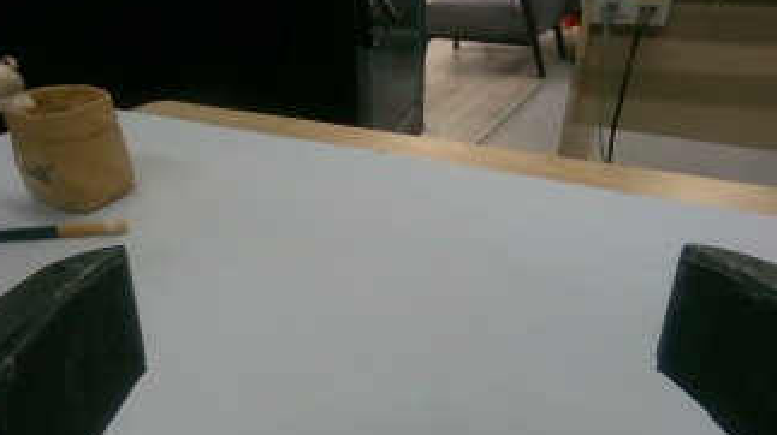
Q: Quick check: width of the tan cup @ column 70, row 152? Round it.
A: 3 inches
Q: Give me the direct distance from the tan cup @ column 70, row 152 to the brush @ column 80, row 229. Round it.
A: 2 inches
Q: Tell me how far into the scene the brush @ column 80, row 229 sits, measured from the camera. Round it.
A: 14 inches
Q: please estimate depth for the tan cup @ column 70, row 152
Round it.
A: 15 inches
